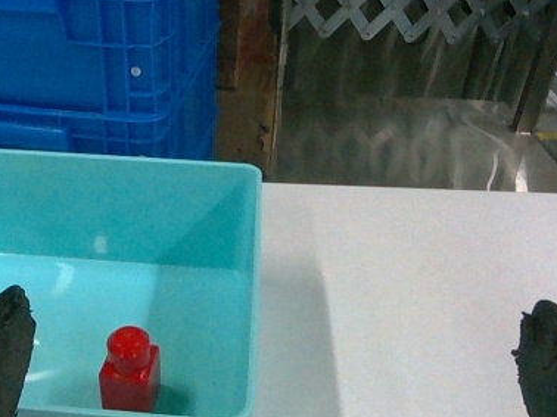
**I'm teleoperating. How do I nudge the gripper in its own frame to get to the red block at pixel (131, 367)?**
Left by 2.4 in, then down by 7.7 in, then forward by 6.7 in.

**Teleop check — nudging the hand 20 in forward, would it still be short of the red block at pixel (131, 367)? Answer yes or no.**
No.

